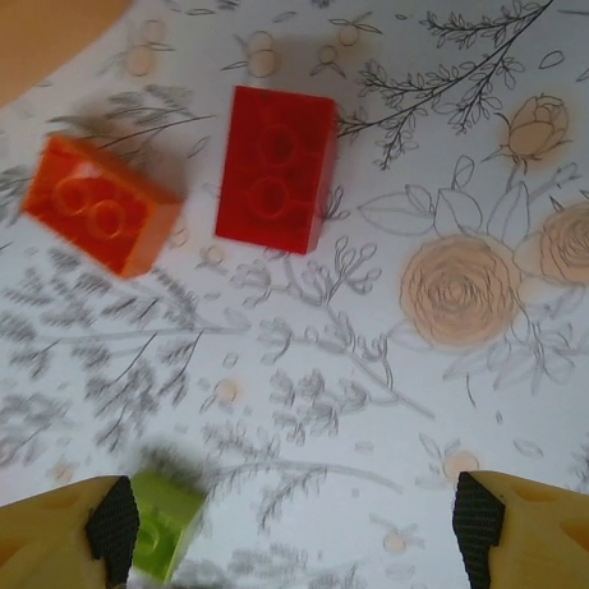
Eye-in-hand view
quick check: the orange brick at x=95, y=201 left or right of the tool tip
Easy: left.

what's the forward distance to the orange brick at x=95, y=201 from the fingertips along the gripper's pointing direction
Close to 4.2 inches.

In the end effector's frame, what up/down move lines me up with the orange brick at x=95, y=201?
Go 1.2 inches up.

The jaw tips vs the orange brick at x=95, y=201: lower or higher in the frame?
The jaw tips are lower in the frame.

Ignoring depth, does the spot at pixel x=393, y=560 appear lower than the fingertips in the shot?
Yes.

